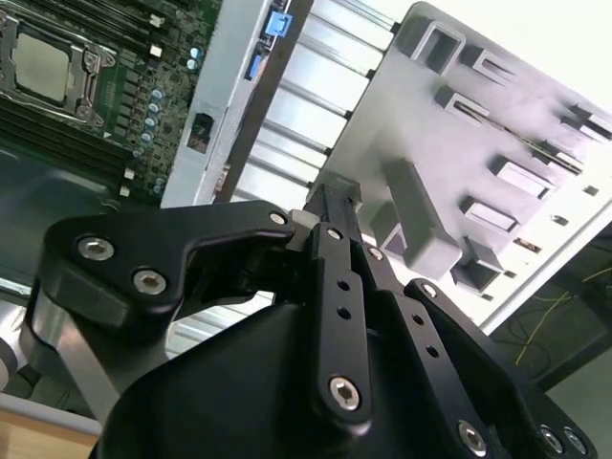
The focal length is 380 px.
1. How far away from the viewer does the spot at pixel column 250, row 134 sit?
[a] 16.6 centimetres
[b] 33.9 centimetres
b
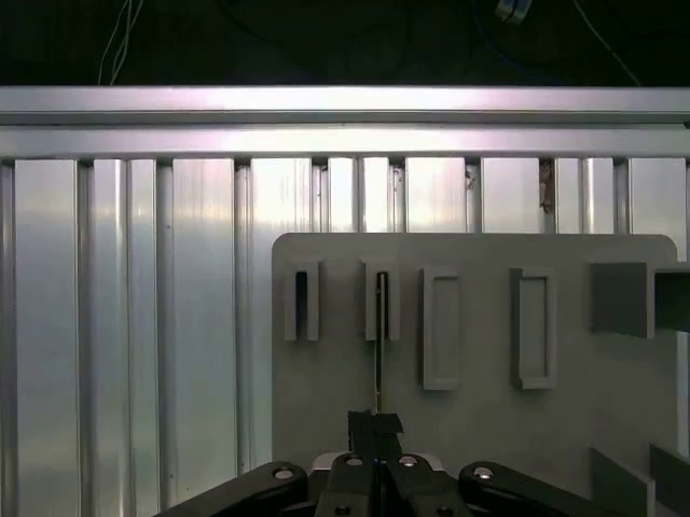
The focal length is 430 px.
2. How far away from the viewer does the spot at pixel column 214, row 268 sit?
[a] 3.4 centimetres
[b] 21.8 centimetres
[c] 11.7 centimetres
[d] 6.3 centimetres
b
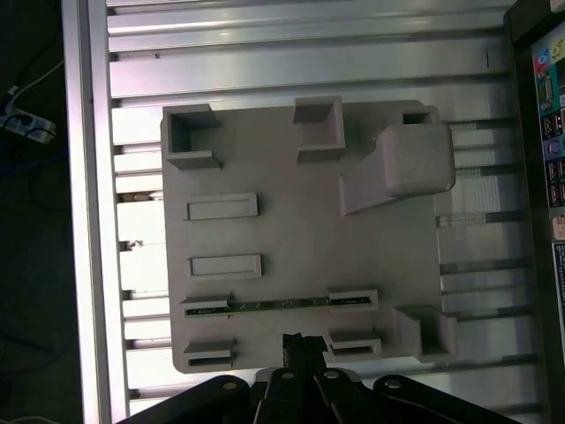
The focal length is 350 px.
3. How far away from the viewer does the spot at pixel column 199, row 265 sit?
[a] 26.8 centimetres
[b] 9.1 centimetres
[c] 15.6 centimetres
a
